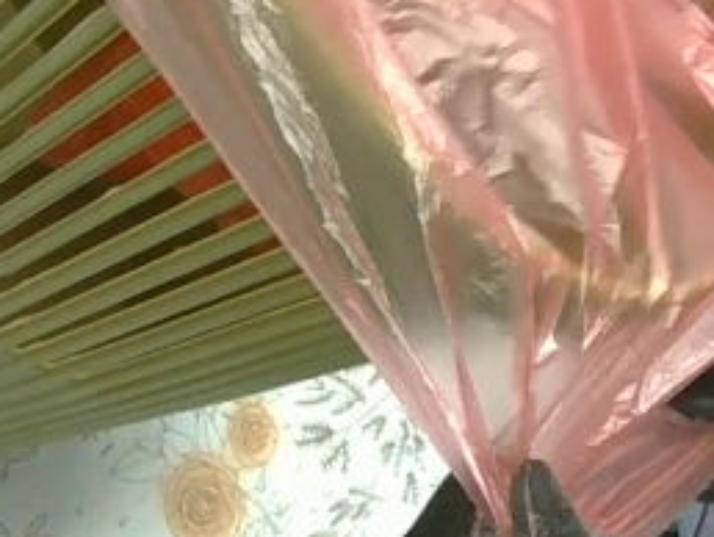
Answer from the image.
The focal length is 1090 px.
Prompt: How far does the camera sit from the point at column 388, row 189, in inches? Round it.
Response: 5 in

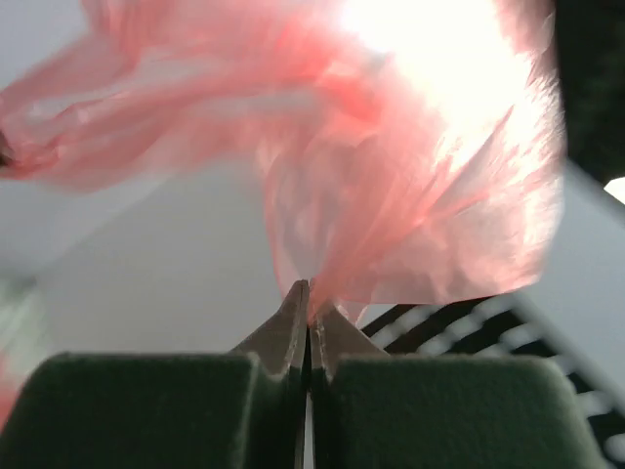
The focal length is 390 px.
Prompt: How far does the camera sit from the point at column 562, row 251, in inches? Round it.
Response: 23 in

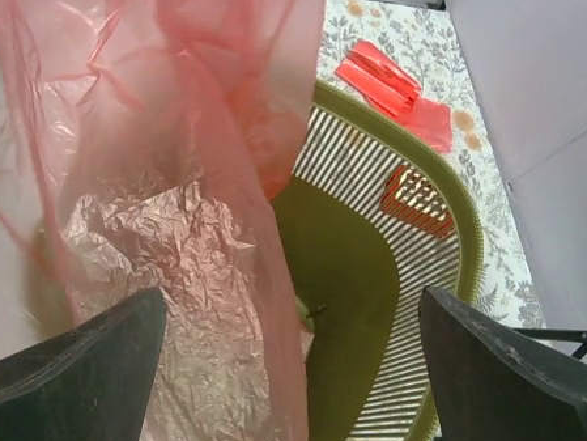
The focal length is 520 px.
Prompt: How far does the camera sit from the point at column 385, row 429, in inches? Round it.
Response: 12 in

